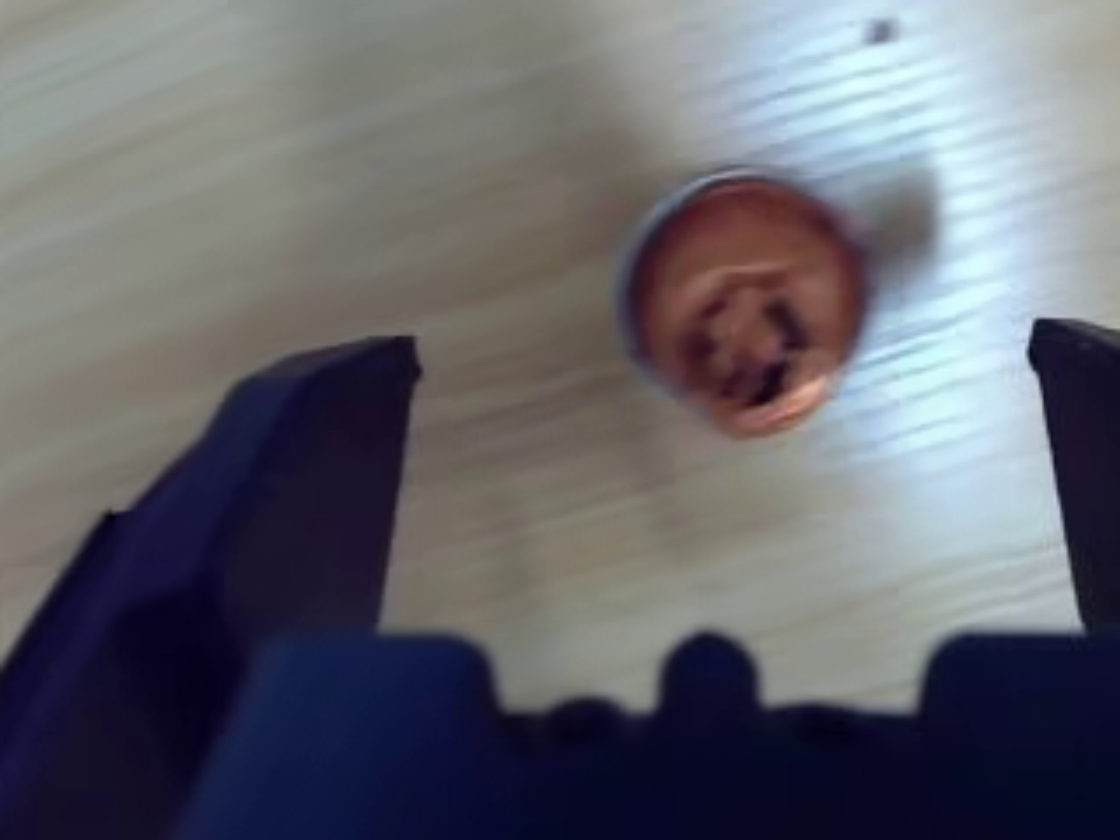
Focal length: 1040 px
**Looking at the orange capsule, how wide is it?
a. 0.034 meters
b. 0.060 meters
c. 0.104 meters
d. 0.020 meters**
a.

